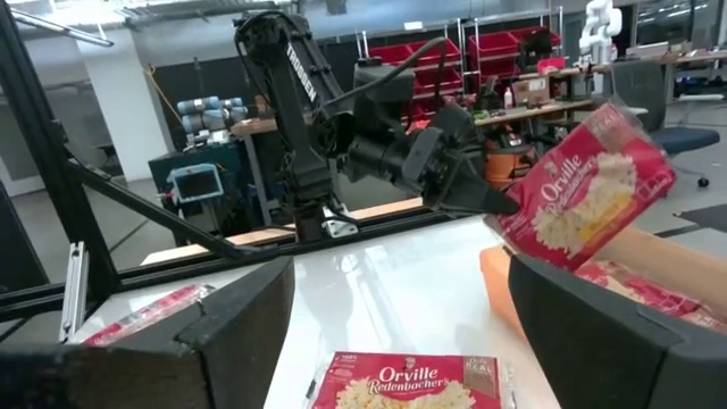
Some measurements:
The camera sees the packet at column 599, row 177 at a depth of 33.3 cm.
The physical width of the packet at column 599, row 177 comes out to 9.4 cm.
